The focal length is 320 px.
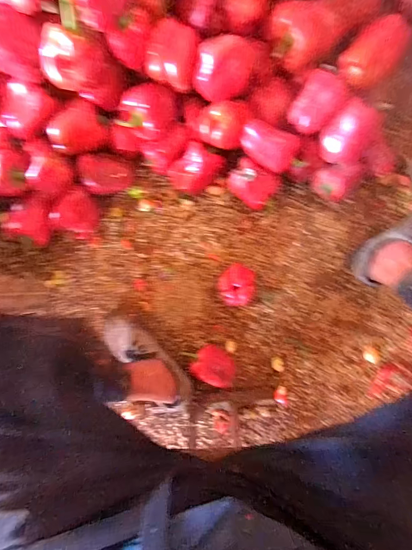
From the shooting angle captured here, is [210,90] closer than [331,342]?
Yes

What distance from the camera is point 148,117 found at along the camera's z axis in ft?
2.132

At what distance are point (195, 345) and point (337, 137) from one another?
0.511 m

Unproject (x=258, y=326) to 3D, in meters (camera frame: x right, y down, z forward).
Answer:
(0.121, 0.119, 0.719)

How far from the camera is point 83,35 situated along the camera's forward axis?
57.3 cm

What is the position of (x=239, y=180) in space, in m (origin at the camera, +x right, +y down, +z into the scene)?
(0.069, -0.193, 0.652)

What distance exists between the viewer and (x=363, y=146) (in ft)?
1.970

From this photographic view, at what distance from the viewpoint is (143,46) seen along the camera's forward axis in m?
0.604

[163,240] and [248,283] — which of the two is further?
[163,240]

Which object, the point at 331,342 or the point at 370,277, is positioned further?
the point at 331,342

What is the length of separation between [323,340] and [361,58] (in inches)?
22.70

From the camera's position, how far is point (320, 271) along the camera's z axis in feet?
2.340

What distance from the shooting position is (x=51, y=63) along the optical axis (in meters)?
0.594

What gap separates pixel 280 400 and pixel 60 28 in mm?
829

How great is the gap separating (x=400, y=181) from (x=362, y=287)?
0.237m

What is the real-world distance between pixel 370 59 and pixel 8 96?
716 mm

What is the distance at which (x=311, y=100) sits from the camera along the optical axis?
0.580 metres

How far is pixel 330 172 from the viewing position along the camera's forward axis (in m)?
0.642

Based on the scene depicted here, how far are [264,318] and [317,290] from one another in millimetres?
136

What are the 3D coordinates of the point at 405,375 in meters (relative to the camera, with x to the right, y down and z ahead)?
(0.440, 0.223, 0.687)

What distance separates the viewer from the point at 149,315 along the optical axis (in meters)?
0.729
